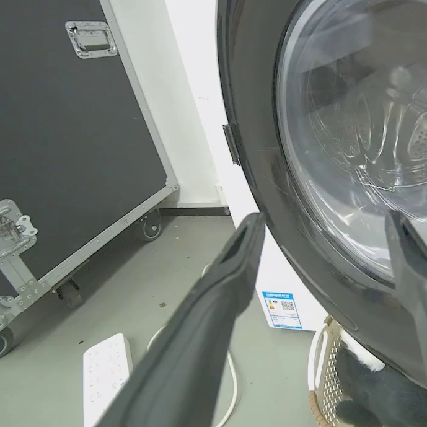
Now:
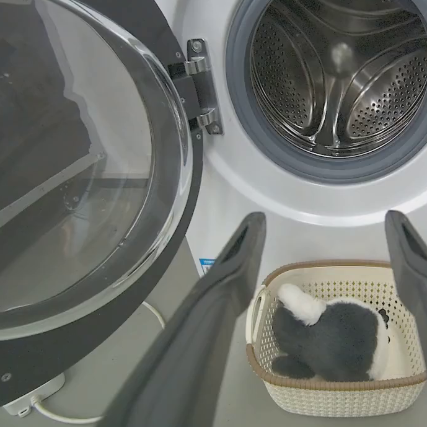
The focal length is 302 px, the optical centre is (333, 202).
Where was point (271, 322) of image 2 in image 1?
[334, 363]
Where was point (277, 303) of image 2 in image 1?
[340, 343]
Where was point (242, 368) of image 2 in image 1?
[304, 409]
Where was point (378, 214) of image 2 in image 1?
out of view
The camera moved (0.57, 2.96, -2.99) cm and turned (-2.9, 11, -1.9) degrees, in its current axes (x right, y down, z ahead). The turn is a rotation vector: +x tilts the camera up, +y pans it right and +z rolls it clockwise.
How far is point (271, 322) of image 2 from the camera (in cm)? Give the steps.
In image 1: (334, 363)
Lens distortion: small
Corrected for the turn = (334, 363) rotated by (2.9, -11, 1.9) degrees = (271, 346)
Parallax in y = 346 - 322 = 24 px
Pixels from centre = 346 - 202 = 144 px
Depth = (focal length · move down - pixels from centre · move ahead) / parallax = (302 · 2.96 - 144 · (-2.99)) / 24 = (893.92 - (-430.56)) / 24 = 1324.48 / 24 = 55.2 cm
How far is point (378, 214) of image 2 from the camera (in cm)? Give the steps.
In image 1: out of view, so can't triangulate
Depth ≈ 55.3 cm
